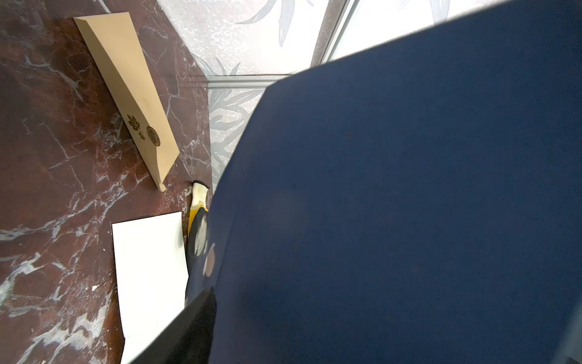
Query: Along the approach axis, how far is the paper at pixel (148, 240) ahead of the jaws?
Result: Close to 17.7 centimeters.
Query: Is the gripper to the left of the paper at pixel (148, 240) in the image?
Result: nope
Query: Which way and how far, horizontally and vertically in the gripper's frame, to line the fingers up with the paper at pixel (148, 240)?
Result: Move 21.6 centimeters to the left and 12.9 centimeters down.
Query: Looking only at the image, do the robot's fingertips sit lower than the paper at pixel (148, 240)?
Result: Yep.
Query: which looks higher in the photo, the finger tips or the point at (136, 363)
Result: In the photo, the finger tips appear higher than the point at (136, 363).
